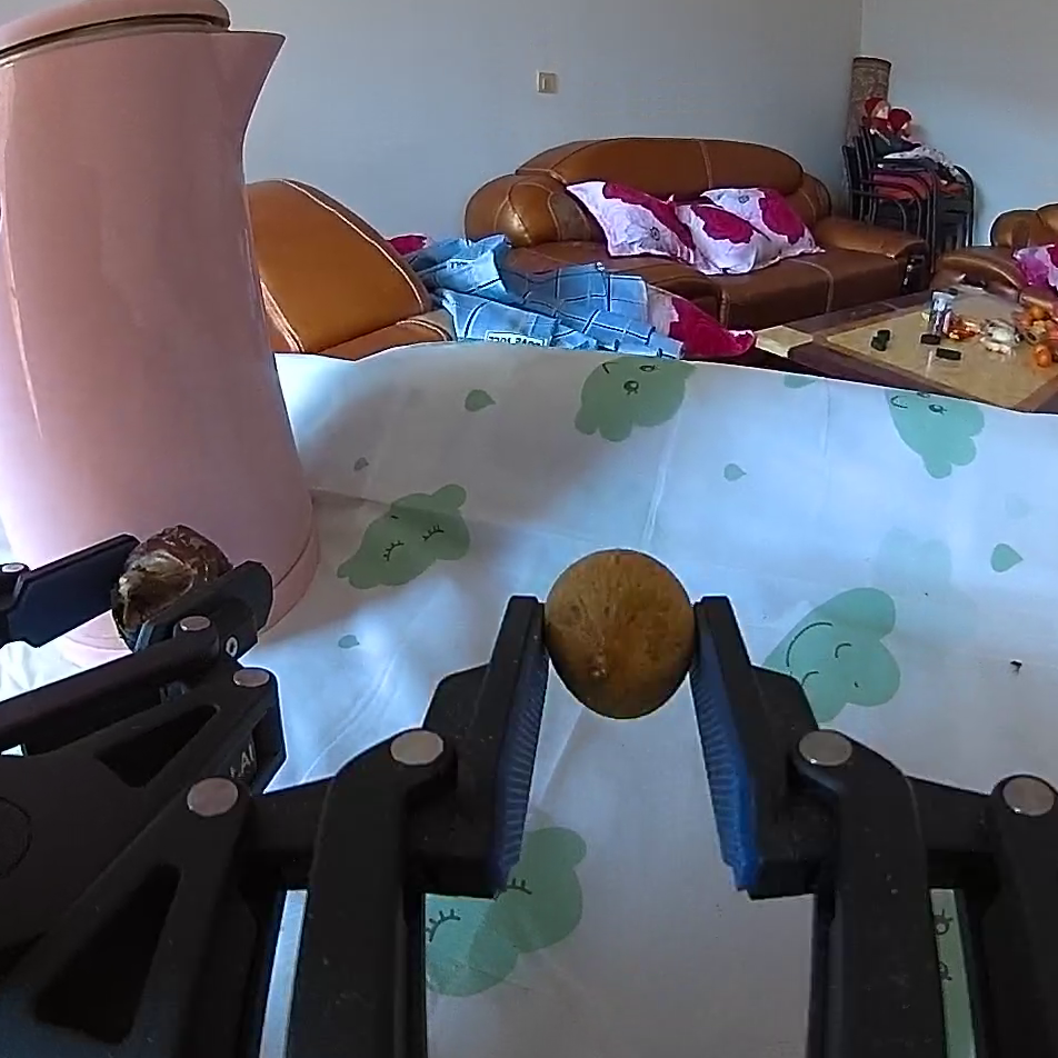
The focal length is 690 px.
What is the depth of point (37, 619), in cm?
12.0
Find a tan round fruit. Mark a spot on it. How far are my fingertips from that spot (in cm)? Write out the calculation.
Where the fingertips would meet: at (618, 629), depth ≈ 12.9 cm
Tan round fruit: at (619, 630), depth ≈ 10.7 cm
Forward = object depth - fingertip depth = 10.7 - 12.9 = -2.2 cm
Right of the fingertips ≈ 0.0 cm
Down from the fingertips ≈ -0.6 cm
Total distance = sqrt(forward^2 + right^2 + down^2) = sqrt((-2.2)^2 + 0.0^2 + (-0.6)^2) = 2.3 cm
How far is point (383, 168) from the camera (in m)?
2.28
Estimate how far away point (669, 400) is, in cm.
29.7
